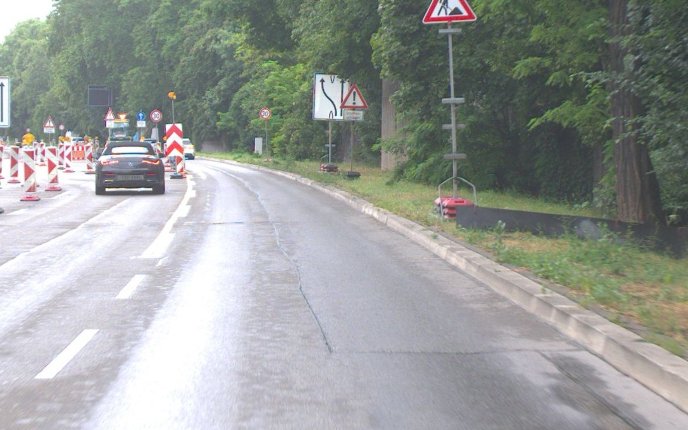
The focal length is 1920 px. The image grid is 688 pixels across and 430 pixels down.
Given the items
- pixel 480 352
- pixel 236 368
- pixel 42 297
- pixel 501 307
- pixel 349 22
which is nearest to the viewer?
pixel 236 368

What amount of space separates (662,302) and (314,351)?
11.1 feet

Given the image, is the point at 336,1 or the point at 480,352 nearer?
the point at 480,352

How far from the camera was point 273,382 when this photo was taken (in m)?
12.2

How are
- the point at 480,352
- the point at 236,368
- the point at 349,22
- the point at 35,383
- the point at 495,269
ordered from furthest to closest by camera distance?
1. the point at 349,22
2. the point at 495,269
3. the point at 480,352
4. the point at 236,368
5. the point at 35,383

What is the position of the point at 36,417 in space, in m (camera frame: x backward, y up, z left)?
(-10.55, -1.11, 1.69)

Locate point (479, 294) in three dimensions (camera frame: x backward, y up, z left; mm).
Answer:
(-18643, -760, -1313)

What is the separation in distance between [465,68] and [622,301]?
76.1ft

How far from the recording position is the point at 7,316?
16468mm

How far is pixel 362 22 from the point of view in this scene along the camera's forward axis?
64.4 m

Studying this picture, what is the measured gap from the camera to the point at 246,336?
14851 millimetres

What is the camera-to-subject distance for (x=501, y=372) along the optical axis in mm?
12754

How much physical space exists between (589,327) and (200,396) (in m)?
3.89

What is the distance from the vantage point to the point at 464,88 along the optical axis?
39.0m

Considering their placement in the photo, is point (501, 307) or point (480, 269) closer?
point (501, 307)

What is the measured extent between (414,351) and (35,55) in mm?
49369

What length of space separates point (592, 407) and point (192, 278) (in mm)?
10040

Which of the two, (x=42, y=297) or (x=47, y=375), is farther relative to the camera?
(x=42, y=297)

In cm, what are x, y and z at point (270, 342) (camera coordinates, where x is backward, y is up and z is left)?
(-1432, -95, 55)

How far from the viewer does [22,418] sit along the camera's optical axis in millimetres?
10519

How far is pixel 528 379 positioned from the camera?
40.3 feet

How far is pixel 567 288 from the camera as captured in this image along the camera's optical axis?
1692 centimetres

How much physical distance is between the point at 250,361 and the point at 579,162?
105 feet
